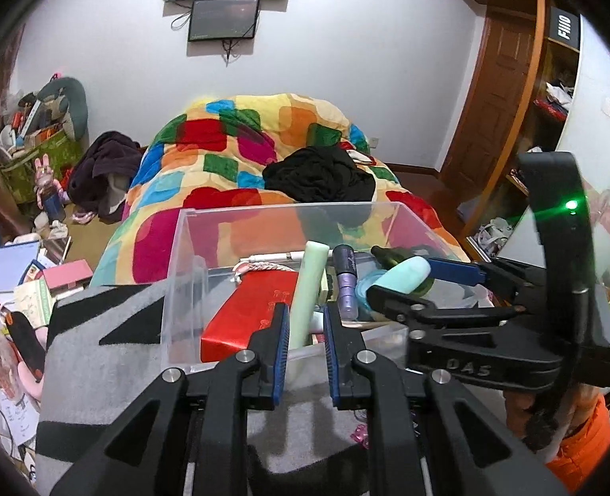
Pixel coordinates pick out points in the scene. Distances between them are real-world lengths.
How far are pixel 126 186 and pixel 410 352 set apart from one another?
0.894 meters

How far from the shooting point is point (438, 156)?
215.2 centimetres

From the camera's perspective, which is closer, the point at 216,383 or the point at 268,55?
the point at 216,383

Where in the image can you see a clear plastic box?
(289, 208)

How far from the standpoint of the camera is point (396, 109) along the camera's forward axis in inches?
66.27

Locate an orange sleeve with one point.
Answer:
(579, 449)

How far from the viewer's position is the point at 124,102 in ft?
3.407

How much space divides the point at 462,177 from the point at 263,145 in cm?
199.9

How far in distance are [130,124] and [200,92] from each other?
526 mm

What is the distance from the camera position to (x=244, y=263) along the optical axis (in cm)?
25.1

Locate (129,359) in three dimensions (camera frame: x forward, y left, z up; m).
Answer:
(0.151, 0.149, -0.094)

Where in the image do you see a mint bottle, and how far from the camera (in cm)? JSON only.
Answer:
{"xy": [404, 272], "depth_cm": 17.9}

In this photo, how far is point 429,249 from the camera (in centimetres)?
24.5

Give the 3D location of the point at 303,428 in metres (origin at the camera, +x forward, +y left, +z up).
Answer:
(0.144, 0.002, -0.132)

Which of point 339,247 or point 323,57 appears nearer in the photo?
point 339,247

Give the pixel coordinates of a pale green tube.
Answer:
(309, 286)

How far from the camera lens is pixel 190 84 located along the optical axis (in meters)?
1.154

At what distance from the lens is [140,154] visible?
2.247 ft

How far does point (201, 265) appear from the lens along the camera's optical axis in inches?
9.68

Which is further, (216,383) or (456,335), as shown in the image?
(456,335)

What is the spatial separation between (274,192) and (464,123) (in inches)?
86.25
